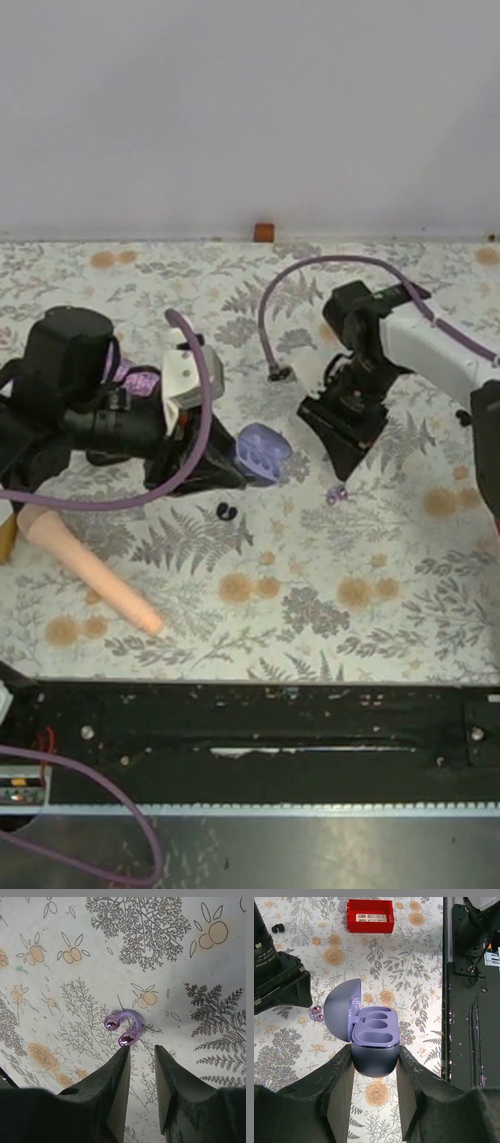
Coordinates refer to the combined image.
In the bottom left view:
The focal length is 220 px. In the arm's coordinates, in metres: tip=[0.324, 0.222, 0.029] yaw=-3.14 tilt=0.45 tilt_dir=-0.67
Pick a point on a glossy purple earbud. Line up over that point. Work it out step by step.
Glossy purple earbud: at (130, 1038)
Spot straight below the gripper: (154, 1029)
Gap right in the picture ≈ -0.014 m
Gap up in the picture ≈ -0.005 m
Picture right, in the arm's axes = (cos(yaw), sin(yaw)) = (cos(-3.14), sin(-3.14)) = (-1.000, -0.002)
Picture up, in the arm's axes = (-sin(yaw), cos(yaw)) = (0.002, -1.000)
Move = gap right × picture right + gap up × picture up = -0.014 × (-1.000, -0.002) + (-0.005) × (0.002, -1.000) = (0.014, 0.005) m
Target = tip + move = (0.324, 0.222) + (0.014, 0.005) = (0.338, 0.227) m
Distance to move = √(0.014² + 0.005²) = 0.015 m
Lined up already (within 0.02 m)? 0.015 < 0.02, so yes
